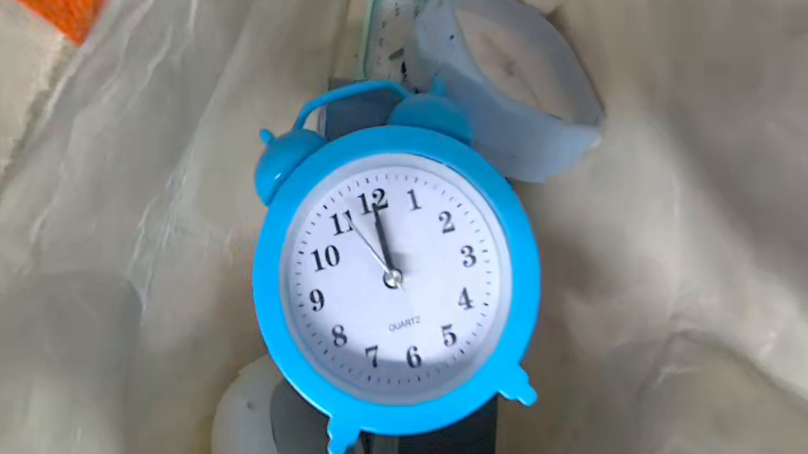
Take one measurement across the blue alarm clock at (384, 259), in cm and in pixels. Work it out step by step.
Real span ≈ 8.2 cm
Endpoints: (253, 296), (527, 220)
Span in pixels = √((527 − 253)² + (296 − 220)²) = 284 px
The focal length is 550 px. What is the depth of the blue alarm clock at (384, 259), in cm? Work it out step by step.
Depth = focal length × real span / span in pixels = 550 × 8.2 / 284 = 15.9 cm
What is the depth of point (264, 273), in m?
0.158
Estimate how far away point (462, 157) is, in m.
0.163
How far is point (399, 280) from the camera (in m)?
0.166
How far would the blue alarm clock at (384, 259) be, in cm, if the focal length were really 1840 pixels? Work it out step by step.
Depth = focal length × real span / span in pixels = 1840 × 8.2 / 284 = 53.1 cm
